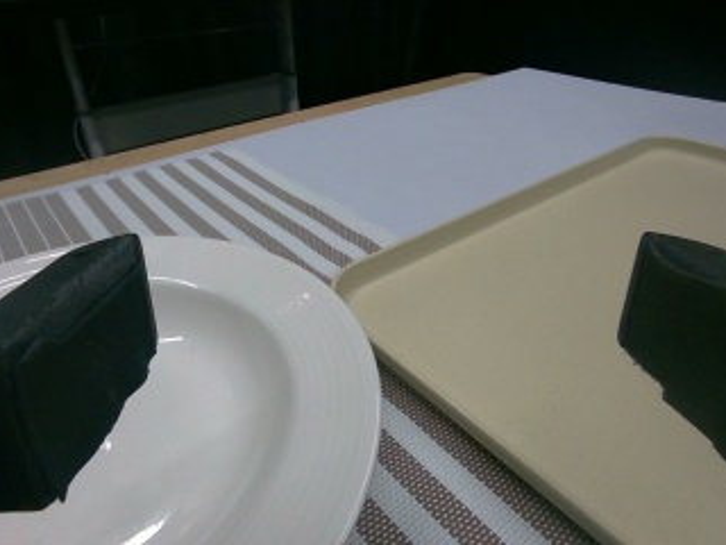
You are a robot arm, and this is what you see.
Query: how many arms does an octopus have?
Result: An octopus has eight arms.
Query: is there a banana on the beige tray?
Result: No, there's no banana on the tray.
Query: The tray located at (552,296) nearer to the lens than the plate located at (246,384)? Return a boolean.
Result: False
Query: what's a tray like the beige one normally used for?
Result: It's normally used for carrying or serving food and dishes.
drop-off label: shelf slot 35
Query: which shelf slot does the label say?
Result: Slot 35
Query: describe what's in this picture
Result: A white plate and a beige tray sit on a table with a striped mat, with two dark gripper fingers at the left and right edges.
